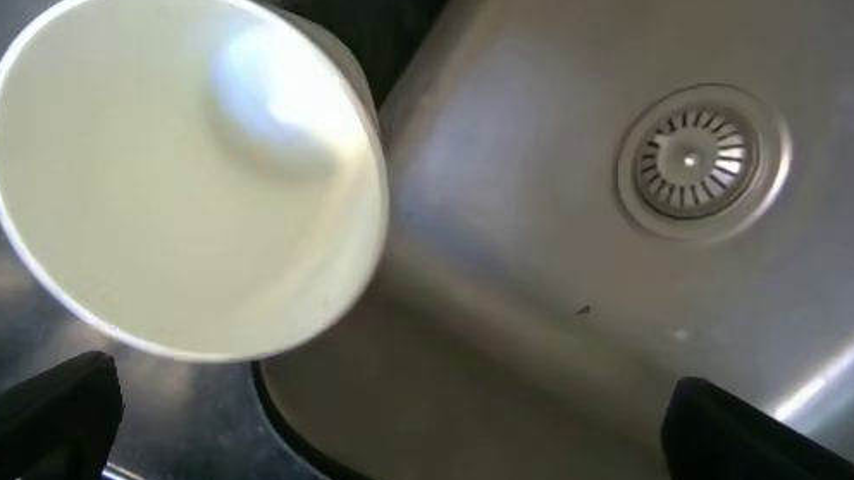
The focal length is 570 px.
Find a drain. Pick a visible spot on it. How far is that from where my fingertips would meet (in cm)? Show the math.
Where the fingertips would meet: pixel (393, 373), depth ≈ 9.9 cm
Drain: pixel (706, 153), depth ≈ 37.7 cm
Forward = object depth − fingertip depth = 37.7 − 9.9 = 27.8 cm
Right of the fingertips ≈ 21.1 cm
Down from the fingertips ≈ -6.2 cm
Distance = √(forward² + right² + down²) = √(27.8² + 21.1² + (-6.2)²) = 35.4 cm
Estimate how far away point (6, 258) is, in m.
0.209
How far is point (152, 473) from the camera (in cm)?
25.3
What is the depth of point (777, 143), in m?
0.371
